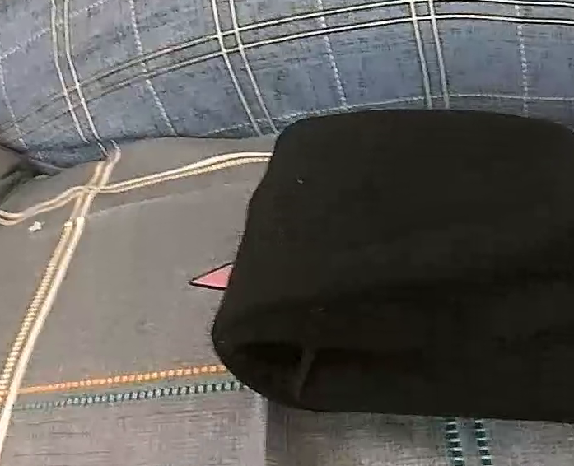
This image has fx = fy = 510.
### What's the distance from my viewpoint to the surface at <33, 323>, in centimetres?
about 27.3 centimetres

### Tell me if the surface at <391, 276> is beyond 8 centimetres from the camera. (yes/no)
yes

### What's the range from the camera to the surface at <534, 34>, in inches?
about 14.4 inches

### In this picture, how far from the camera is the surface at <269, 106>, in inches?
about 17.1 inches

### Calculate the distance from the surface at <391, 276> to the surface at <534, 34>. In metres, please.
about 0.327 metres

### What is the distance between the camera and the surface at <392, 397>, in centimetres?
about 15.9 centimetres

